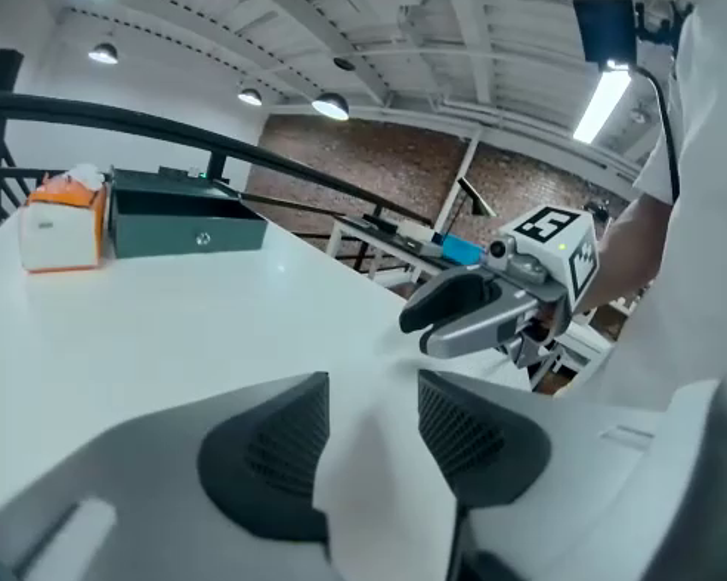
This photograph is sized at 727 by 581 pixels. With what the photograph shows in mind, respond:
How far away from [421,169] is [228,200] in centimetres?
331.1

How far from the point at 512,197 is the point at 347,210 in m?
2.60

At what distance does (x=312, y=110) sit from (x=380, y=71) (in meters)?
1.90

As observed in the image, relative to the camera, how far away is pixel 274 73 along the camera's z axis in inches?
108.74

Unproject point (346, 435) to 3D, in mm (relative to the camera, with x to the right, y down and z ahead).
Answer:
(-13, 108, 153)

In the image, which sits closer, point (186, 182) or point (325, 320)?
point (325, 320)

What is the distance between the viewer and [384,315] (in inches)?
13.73

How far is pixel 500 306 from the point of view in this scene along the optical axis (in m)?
0.15

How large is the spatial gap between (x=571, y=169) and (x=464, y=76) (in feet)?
6.03

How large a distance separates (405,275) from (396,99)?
307.3 centimetres

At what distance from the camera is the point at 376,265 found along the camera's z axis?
6.668 feet

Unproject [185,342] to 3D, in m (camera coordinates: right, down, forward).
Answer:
(-0.150, 0.047, 0.162)

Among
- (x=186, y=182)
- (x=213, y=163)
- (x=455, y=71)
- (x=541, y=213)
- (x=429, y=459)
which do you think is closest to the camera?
(x=429, y=459)

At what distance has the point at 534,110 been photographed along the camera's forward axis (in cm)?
186.5

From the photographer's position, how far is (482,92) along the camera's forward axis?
1.77 metres

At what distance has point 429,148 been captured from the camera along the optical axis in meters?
2.89

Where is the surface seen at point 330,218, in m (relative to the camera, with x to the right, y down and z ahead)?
(-0.622, -1.329, 3.940)

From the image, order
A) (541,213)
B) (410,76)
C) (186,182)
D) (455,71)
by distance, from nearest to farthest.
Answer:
(541,213) → (186,182) → (455,71) → (410,76)

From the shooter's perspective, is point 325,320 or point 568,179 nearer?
point 325,320

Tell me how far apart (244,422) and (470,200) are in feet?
10.84

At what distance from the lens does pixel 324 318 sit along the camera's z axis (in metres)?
0.28

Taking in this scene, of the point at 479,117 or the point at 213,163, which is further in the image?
the point at 479,117

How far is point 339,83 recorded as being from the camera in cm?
308.1
